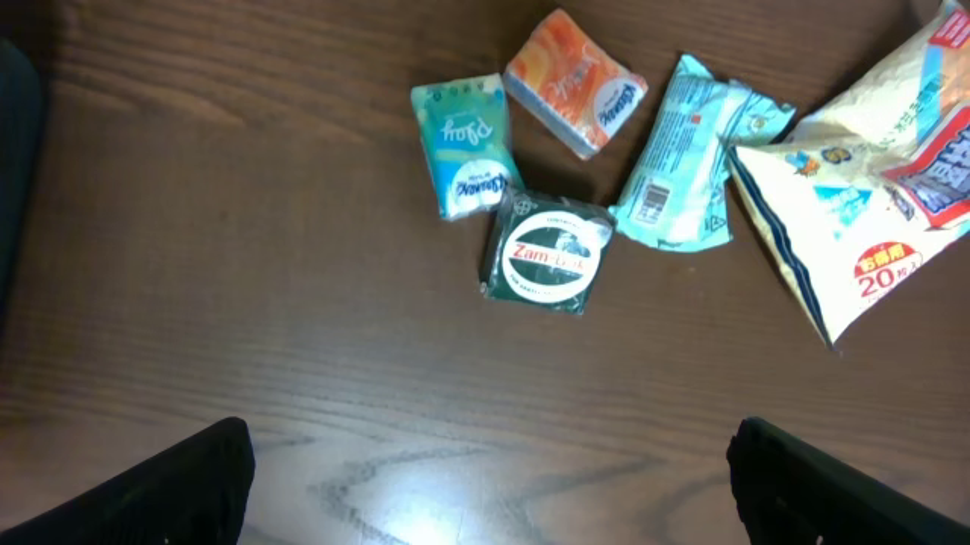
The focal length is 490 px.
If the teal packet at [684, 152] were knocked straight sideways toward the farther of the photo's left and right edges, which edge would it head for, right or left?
Left.
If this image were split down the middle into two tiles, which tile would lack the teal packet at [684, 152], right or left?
Left.
